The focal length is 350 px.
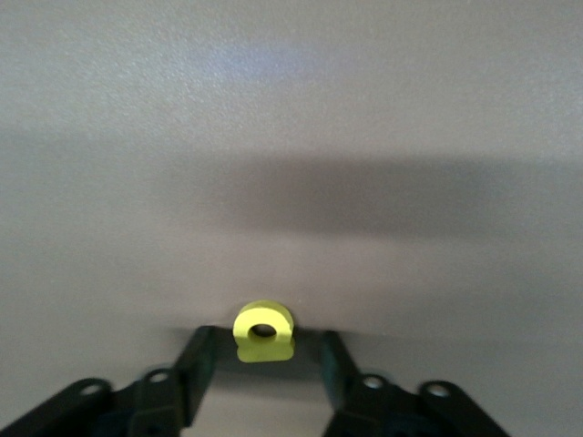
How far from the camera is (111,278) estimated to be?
15.0 cm

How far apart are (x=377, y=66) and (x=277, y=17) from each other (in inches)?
1.56

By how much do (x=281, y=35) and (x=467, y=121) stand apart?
75 mm

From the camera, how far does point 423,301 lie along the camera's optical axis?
14.6 centimetres

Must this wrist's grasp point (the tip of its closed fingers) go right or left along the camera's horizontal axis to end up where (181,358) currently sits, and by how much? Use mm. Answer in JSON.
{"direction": "left", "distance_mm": 31}

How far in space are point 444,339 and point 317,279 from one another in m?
0.061

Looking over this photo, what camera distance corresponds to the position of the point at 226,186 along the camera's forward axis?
139 mm

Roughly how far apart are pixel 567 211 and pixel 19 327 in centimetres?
23.7

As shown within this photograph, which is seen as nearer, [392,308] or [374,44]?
[374,44]

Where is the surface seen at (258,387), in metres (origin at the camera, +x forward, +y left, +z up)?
(0.159, 0.016, -0.076)

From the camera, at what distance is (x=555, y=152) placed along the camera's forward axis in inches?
5.14

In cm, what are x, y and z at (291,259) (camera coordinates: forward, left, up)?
(14.5, 0.1, -1.6)

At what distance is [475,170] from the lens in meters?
0.133

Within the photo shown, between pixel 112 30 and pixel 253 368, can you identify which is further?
pixel 253 368

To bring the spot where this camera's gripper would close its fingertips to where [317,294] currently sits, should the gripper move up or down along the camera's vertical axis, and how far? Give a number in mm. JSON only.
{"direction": "up", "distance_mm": 28}

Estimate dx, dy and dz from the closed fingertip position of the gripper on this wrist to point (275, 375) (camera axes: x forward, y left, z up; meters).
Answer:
(-0.006, -0.003, -0.010)

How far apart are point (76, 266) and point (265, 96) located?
108 mm

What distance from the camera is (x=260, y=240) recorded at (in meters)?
0.144

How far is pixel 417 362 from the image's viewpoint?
0.502ft

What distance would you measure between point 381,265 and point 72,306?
0.135 m

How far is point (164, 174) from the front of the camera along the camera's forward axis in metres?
0.139

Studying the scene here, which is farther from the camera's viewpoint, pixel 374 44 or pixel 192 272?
pixel 192 272

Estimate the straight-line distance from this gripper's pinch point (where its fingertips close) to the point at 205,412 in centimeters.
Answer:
4.3

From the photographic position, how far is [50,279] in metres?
0.152

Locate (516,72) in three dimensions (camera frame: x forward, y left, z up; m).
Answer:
(0.125, -0.080, 0.053)
